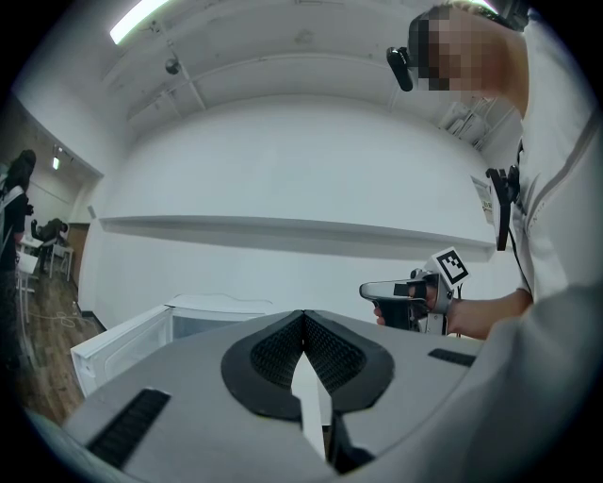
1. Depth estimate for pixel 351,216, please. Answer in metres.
0.773
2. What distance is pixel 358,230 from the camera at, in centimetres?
84.1
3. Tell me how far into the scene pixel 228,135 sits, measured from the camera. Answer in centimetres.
102.1
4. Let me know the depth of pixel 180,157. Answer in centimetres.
100.2
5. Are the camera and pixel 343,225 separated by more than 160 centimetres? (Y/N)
N
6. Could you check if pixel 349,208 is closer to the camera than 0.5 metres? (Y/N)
N
